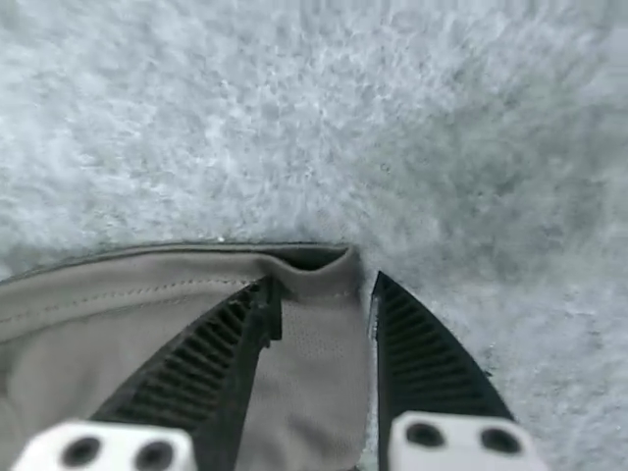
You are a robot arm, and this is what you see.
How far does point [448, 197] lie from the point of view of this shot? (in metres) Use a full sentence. The distance between the lens and point [448, 197] is 0.108m.
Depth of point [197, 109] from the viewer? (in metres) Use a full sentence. Point [197, 109] sits 0.099m from the camera.
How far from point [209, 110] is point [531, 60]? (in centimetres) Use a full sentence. As the crow flies, point [531, 60] to point [209, 110] is 6.8cm.
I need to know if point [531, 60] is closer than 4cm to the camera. Nope.
